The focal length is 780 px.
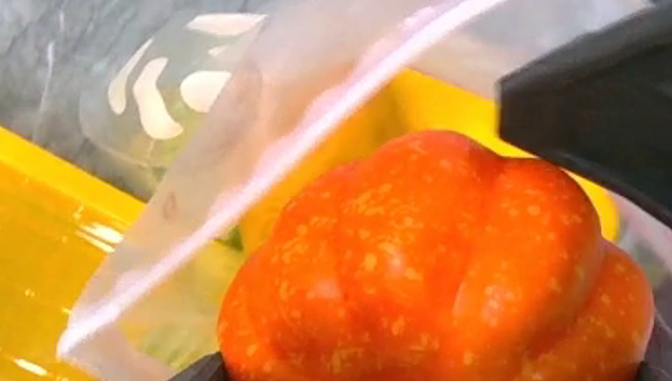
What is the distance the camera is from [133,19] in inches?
15.53

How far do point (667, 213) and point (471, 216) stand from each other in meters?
0.04

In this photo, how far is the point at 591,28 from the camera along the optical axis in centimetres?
13.4

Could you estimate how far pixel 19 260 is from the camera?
1.180 feet

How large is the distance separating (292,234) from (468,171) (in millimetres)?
31

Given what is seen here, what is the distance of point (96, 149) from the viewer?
14.69 inches

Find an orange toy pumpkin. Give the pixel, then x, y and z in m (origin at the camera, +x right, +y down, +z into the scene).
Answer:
(432, 338), at (0.015, 0.023, 0.121)

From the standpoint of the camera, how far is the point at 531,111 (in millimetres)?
143

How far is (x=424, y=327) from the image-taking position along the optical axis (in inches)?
4.74

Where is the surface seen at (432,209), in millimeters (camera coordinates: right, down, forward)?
(15, 3, 125)

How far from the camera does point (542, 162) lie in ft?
0.45

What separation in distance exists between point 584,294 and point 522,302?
0.01 metres

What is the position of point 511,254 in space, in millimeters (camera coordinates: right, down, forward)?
(28, 10, 122)

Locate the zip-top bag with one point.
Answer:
(305, 48)

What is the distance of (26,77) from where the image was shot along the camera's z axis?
379mm
